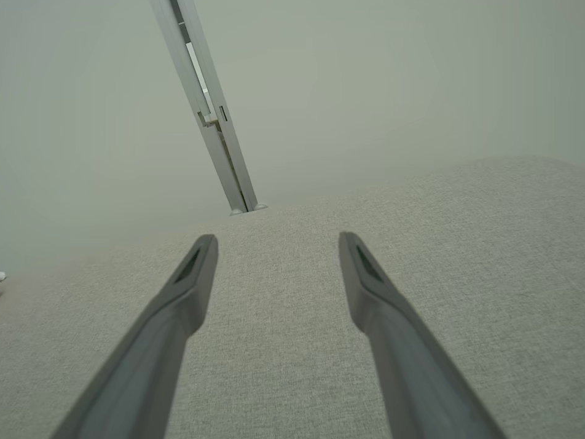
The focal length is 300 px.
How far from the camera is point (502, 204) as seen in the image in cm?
36.1

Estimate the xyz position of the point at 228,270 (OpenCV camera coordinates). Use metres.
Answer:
(-0.074, 0.060, 0.352)

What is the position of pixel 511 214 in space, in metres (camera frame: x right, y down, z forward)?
(0.233, -0.005, 0.341)

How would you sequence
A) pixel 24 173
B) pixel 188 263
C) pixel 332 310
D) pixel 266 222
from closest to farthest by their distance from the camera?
pixel 188 263 < pixel 332 310 < pixel 266 222 < pixel 24 173

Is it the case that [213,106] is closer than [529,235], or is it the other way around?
[529,235]

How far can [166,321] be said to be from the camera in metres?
0.072

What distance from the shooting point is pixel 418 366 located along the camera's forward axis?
2.64 inches

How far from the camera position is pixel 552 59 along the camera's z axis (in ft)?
2.173

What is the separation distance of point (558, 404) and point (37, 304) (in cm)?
55.1

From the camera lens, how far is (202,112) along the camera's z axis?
27.38 inches

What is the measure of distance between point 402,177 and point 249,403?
0.379 metres

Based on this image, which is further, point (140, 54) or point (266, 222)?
point (140, 54)

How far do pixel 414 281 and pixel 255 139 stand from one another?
21.63 inches

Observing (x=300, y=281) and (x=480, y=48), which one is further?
(x=480, y=48)

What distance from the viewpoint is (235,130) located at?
2.364 feet

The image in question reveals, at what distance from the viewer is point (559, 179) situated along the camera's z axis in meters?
0.393

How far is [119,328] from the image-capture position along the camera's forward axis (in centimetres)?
30.8

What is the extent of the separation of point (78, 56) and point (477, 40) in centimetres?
85.1

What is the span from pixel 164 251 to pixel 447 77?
0.674m

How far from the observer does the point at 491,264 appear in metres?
0.285

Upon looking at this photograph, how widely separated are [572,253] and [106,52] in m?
0.834

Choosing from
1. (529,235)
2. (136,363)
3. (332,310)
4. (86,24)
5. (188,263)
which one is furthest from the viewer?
(86,24)

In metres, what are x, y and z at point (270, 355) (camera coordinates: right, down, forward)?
(-0.018, 0.110, 0.246)
